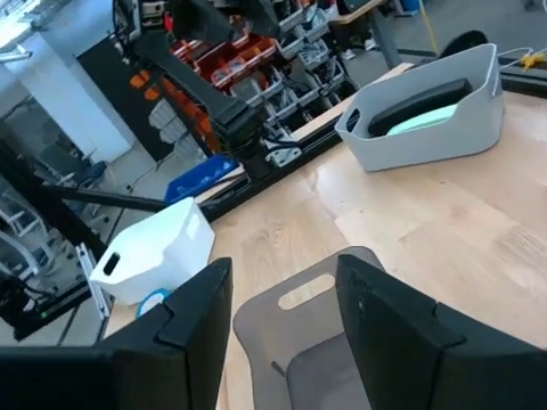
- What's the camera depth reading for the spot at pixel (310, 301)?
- Approximately 13.5 inches
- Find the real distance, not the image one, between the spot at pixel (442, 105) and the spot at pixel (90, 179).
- Approximately 188.1 inches
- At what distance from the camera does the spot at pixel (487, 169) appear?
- Approximately 17.2 inches
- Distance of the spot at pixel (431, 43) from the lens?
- Approximately 127.1 inches
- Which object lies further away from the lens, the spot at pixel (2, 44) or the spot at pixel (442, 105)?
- The spot at pixel (2, 44)
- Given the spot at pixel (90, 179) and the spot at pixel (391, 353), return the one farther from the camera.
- The spot at pixel (90, 179)
